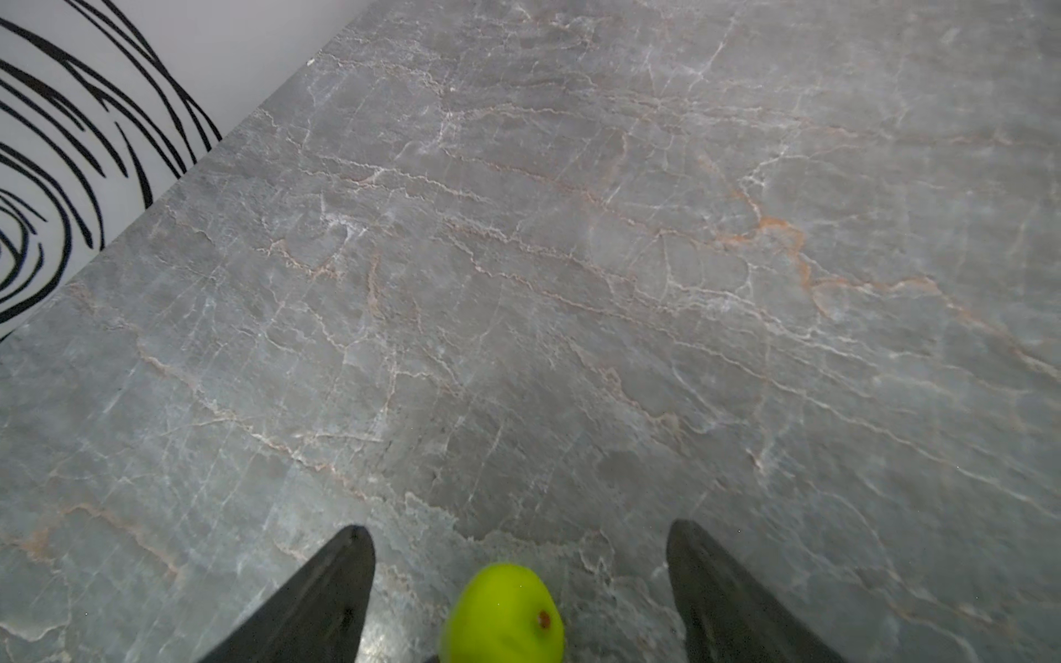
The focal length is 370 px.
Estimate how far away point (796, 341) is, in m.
0.127
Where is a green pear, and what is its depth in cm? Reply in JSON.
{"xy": [503, 625], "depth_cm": 8.9}
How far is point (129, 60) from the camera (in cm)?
21.7
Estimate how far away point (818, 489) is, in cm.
11.1
